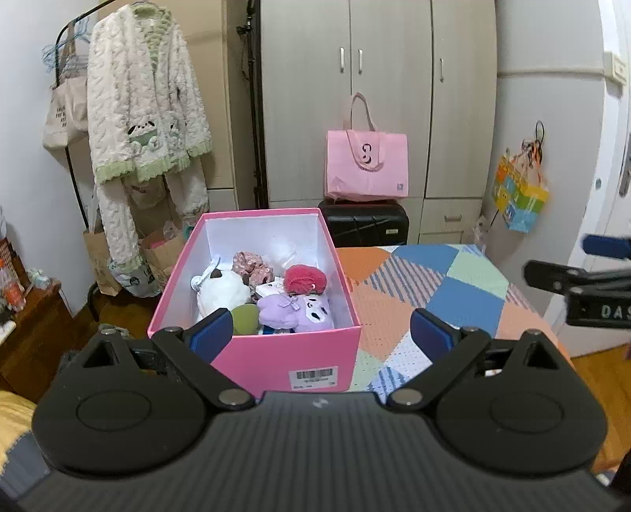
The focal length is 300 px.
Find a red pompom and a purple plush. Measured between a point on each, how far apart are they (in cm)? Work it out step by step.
Red pompom: pixel (303, 279), depth: about 39.6 cm
Purple plush: pixel (303, 313), depth: about 36.3 cm
Gap in the image plane: about 3.9 cm
Depth gap = 39.6 - 36.3 = 3.3 cm
Distance = sqrt(gap in the image plane^2 + depth gap^2) = sqrt(3.9^2 + 3.3^2) = 5.1 cm
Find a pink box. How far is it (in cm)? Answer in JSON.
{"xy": [261, 363], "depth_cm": 26.1}
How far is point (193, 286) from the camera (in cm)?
38.2
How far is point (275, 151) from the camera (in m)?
1.143
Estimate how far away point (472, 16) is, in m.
0.871
